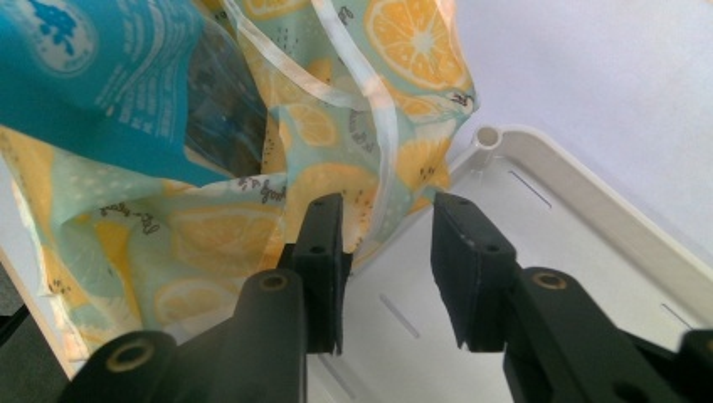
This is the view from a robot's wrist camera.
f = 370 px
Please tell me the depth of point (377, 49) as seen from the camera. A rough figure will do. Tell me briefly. Point (377, 49) sits 133mm from the camera.
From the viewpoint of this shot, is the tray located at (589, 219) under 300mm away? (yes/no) yes
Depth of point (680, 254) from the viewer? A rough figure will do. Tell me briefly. Measured from the camera, point (680, 254) is 189mm away.
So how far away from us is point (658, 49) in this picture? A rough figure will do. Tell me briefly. The depth of point (658, 49) is 250mm.
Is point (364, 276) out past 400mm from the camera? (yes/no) no
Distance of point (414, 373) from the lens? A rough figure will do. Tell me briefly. The distance between the lens and point (414, 373) is 226mm.
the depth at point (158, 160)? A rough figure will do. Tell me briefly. Relative to the camera, point (158, 160) sits at a depth of 93mm.
